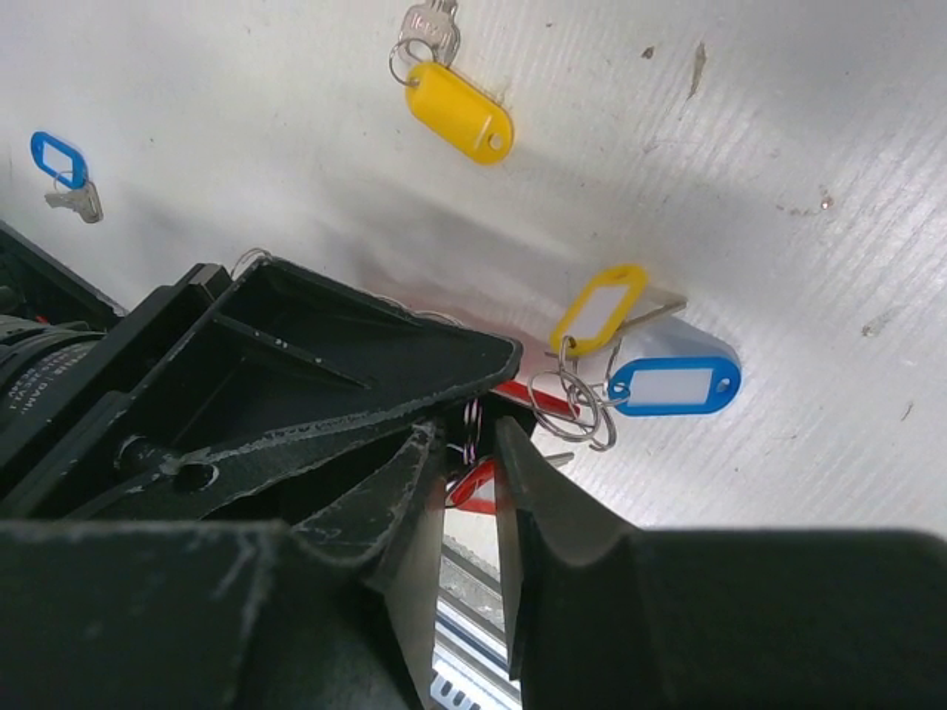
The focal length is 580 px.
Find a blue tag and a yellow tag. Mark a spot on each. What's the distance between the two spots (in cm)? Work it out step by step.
Blue tag: at (659, 385), depth ≈ 21.5 cm
Yellow tag: at (446, 102), depth ≈ 21.3 cm
Difference in the image plane ≈ 13.2 cm
Depth difference = 21.5 - 21.3 = 0.2 cm
Distance = sqrt(difference in the image plane^2 + depth difference^2) = sqrt(13.2^2 + 0.2^2) = 13.2 cm
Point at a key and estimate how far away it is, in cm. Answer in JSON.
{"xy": [429, 22], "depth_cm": 20.9}
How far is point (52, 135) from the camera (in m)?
0.331
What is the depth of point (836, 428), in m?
0.195
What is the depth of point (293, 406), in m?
0.145
